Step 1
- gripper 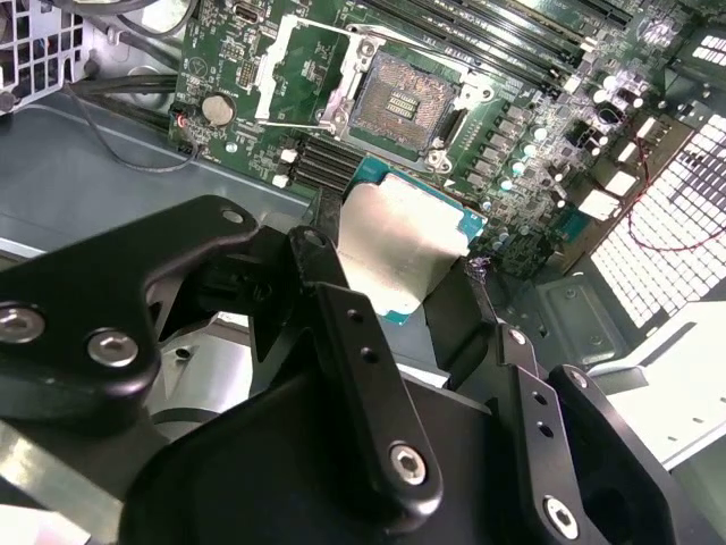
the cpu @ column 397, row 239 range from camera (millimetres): 147
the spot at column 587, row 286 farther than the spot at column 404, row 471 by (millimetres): 245
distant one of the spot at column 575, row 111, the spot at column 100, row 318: spot at column 575, row 111
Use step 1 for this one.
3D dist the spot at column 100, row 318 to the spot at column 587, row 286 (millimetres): 309
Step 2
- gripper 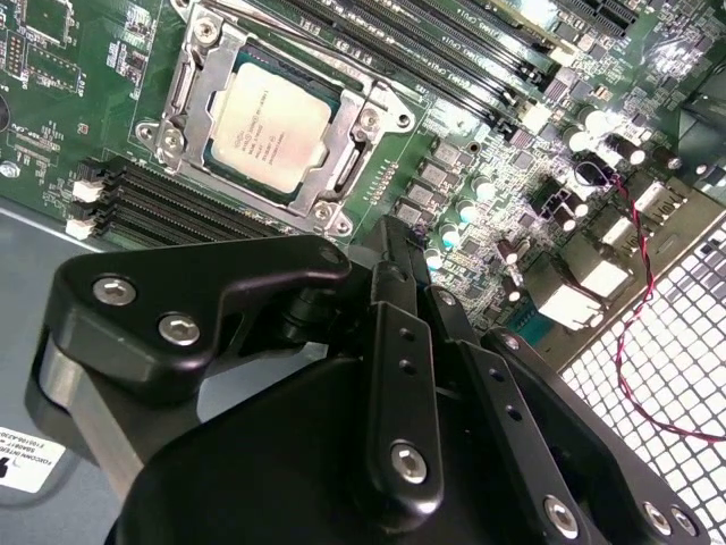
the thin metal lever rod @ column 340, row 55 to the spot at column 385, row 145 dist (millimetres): 40
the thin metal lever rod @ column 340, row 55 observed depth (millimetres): 171
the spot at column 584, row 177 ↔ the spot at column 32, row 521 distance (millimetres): 226
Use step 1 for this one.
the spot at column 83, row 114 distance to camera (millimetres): 302
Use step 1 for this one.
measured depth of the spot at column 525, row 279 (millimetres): 368
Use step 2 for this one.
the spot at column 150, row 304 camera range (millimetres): 71
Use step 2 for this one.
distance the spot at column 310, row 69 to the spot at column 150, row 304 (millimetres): 132
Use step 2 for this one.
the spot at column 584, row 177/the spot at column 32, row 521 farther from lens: spot at column 584, row 177
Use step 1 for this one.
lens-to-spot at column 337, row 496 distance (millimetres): 62
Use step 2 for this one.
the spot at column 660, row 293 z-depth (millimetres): 176
